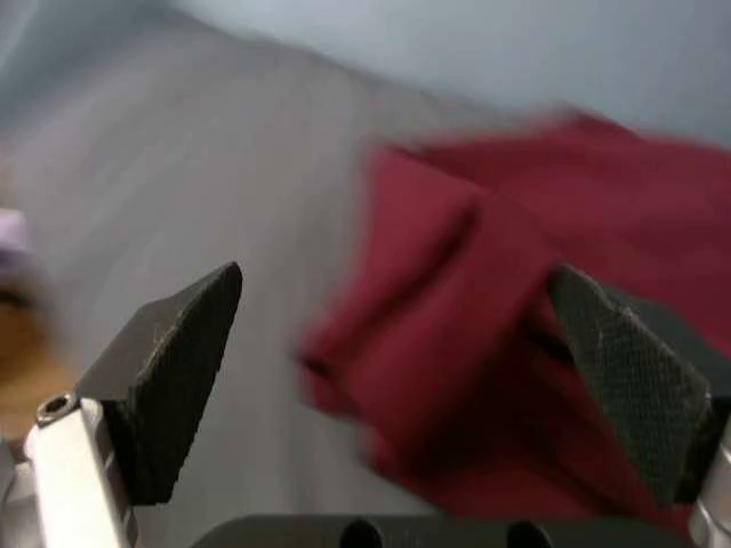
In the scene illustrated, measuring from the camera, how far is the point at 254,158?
0.541 meters

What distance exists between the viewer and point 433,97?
558 mm

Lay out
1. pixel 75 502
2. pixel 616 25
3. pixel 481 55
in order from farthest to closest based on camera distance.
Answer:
pixel 481 55 → pixel 616 25 → pixel 75 502

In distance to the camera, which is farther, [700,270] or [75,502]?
[700,270]

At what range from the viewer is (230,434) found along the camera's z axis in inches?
12.85

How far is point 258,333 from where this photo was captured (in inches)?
14.47

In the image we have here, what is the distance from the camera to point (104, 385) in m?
0.073

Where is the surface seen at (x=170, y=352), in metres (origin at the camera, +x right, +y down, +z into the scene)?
(-0.044, 0.013, 0.084)

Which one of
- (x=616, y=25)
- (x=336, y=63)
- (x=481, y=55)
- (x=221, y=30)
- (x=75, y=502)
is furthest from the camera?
(x=221, y=30)

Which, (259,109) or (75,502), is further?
(259,109)

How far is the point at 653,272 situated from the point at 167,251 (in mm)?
512

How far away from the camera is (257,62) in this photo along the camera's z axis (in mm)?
738

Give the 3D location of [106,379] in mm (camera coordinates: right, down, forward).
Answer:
(-52, 16, 75)

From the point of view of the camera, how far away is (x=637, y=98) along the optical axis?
41.1cm

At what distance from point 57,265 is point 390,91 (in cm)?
52.5

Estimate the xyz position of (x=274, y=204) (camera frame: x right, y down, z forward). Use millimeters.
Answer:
(-111, -68, 472)

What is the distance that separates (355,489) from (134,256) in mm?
402

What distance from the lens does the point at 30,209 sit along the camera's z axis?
0.632 metres

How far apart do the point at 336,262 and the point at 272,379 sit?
0.370ft

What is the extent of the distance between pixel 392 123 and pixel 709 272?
369 mm

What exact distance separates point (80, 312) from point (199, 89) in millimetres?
398

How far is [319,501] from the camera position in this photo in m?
0.276

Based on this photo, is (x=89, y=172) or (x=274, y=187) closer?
(x=274, y=187)
